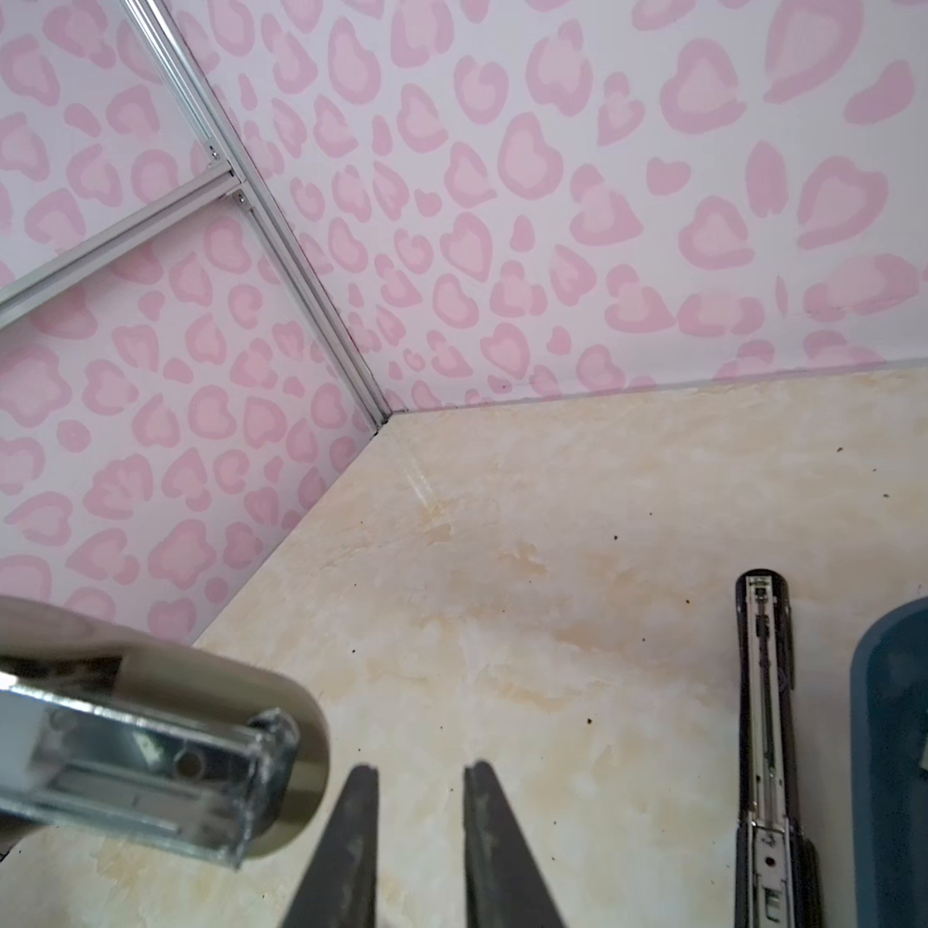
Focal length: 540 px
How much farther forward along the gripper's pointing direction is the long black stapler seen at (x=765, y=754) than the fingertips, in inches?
4.6
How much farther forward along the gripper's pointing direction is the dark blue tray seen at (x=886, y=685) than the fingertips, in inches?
4.5
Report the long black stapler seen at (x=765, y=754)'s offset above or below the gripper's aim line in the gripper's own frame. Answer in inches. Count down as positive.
5.6
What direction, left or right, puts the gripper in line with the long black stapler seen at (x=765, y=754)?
right
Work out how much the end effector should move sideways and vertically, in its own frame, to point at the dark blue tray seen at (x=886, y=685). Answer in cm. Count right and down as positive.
[21.4, 9.7]
